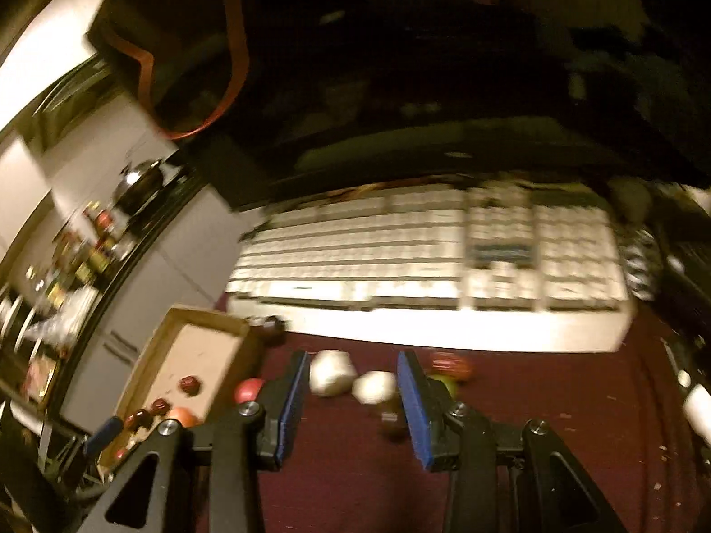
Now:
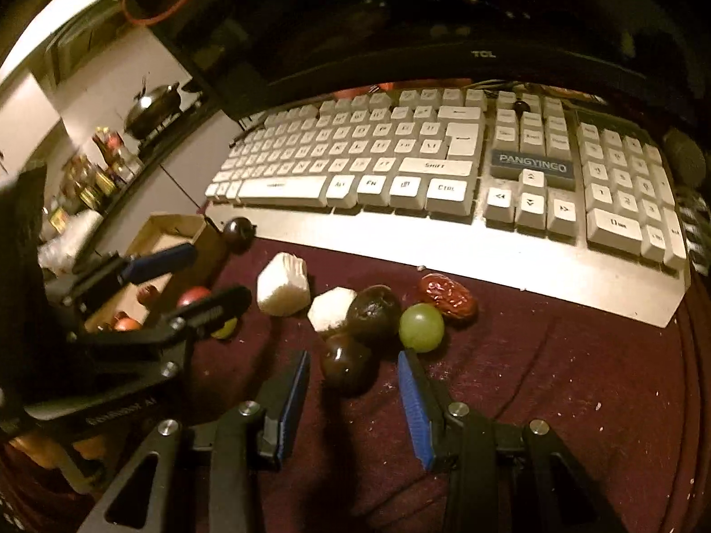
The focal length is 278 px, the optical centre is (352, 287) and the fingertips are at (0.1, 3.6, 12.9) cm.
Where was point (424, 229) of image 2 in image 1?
[428, 318]
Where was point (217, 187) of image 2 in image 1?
[242, 285]
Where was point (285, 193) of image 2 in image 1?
[312, 295]
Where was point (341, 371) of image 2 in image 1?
[382, 432]
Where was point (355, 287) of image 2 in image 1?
[385, 369]
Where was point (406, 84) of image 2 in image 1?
[393, 183]
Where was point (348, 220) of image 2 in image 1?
[367, 315]
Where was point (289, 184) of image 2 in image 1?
[315, 287]
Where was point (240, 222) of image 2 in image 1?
[275, 321]
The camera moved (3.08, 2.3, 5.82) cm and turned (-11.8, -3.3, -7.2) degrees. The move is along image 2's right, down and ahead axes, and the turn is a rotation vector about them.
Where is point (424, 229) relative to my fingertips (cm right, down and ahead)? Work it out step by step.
In image 1: (428, 318)
Lens distortion: too large to triangulate
Depth ≈ 15.7 cm
Right of the camera ≈ 4.2 cm
Down from the camera ≈ -3.4 cm
From the fingertips = (right, down, depth) - fingertips = (4.2, -3.4, 15.7) - (0.1, 3.6, 12.9) = (4.1, -7.0, 2.8) cm
Between the fingers? no
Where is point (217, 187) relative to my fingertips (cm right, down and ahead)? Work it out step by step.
In image 1: (242, 285)
Lens distortion: too large to triangulate
Depth ≈ 26.3 cm
Right of the camera ≈ -14.6 cm
Down from the camera ≈ -10.9 cm
From the fingertips = (right, down, depth) - fingertips = (-14.6, -10.9, 26.3) - (0.1, 3.6, 12.9) = (-14.7, -14.5, 13.4) cm
Between the fingers? no
